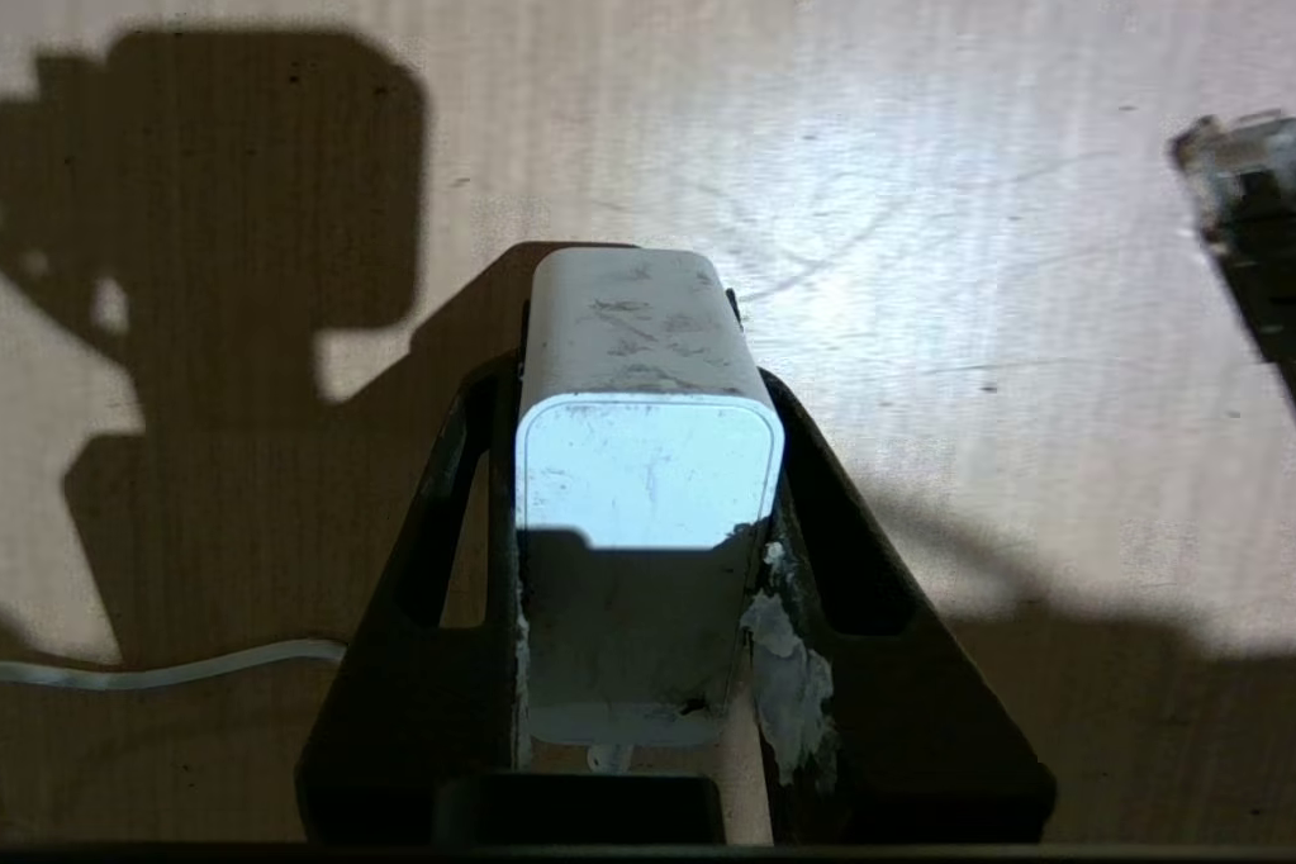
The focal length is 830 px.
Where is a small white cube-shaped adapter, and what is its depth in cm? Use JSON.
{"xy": [649, 428], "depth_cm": 9.1}
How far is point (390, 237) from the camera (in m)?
0.13
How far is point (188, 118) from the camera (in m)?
0.13
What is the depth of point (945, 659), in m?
0.08
